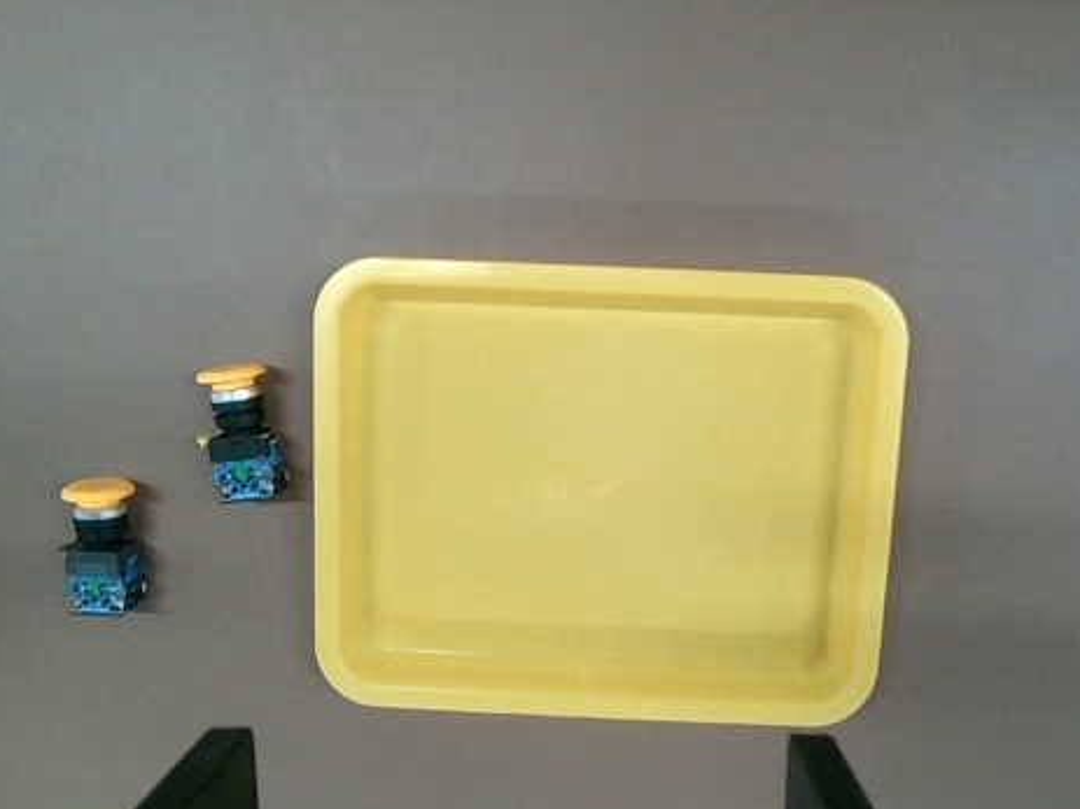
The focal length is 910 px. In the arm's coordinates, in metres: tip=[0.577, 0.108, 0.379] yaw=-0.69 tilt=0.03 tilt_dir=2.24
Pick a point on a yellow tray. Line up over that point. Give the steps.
Yellow tray: at (609, 483)
Spot straight below the gripper: (586, 457)
Gap right in the image ≈ 0.014 m
Gap up in the image ≈ -0.016 m
Image right, in the arm's axes = (cos(yaw), sin(yaw)) = (cos(-0.69), sin(-0.69)) = (0.771, -0.637)
Image up, in the arm's axes = (-sin(yaw), cos(yaw)) = (0.637, 0.771)
Move = gap right · image right + gap up · image up = 0.014 · (0.771, -0.637) + (-0.016) · (0.637, 0.771) = (0.001, -0.021) m
Target = tip + move = (0.577, 0.108) + (0.001, -0.021) = (0.578, 0.087) m
Distance to move = √(0.001² + (-0.021)²) = 0.021 m
Lined up before moving (within 0.02 m)? 0.021 ≥ 0.02, so no
